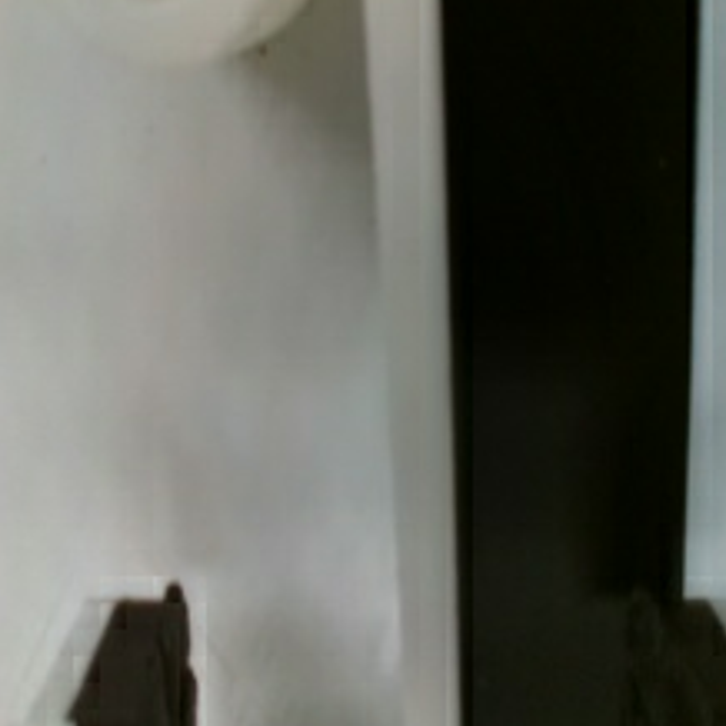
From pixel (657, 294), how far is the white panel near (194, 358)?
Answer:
7.3 centimetres
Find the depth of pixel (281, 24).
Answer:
7.6 centimetres
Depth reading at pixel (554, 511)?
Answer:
8.8 centimetres
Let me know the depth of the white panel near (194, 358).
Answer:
8.8 centimetres
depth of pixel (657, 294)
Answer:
7.9 centimetres
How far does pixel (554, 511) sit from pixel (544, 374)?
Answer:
1.4 centimetres
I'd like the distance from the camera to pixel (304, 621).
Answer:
9.6 centimetres
